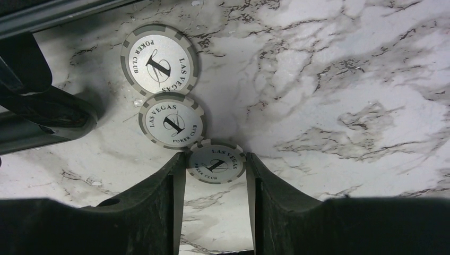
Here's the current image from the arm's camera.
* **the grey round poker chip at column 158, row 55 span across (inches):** 1.6
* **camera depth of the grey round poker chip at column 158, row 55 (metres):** 0.117
